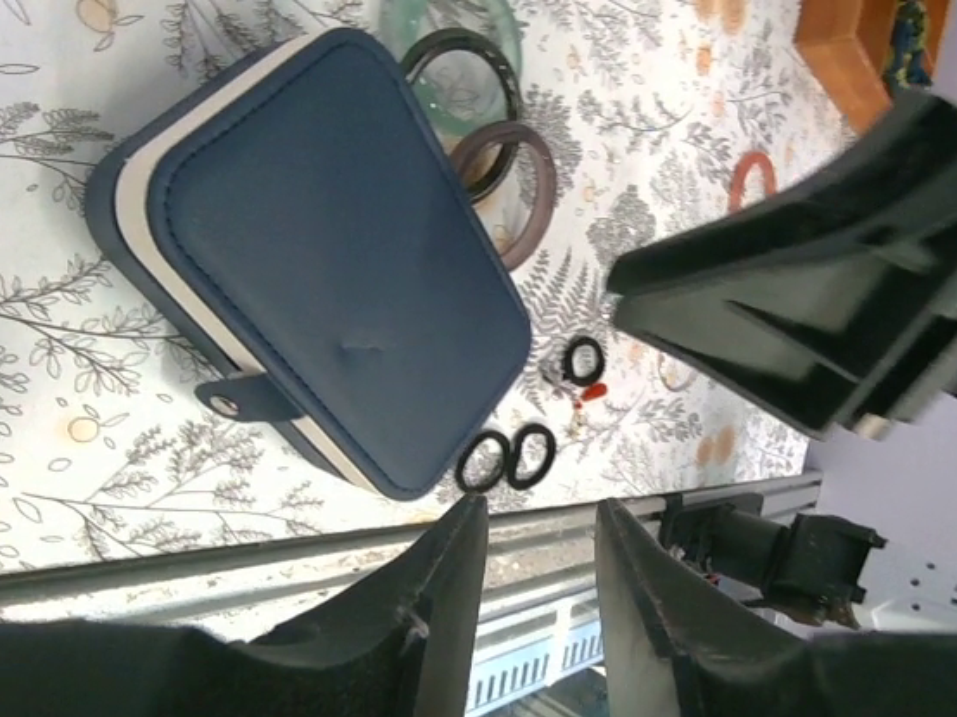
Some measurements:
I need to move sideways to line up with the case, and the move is 78mm left.
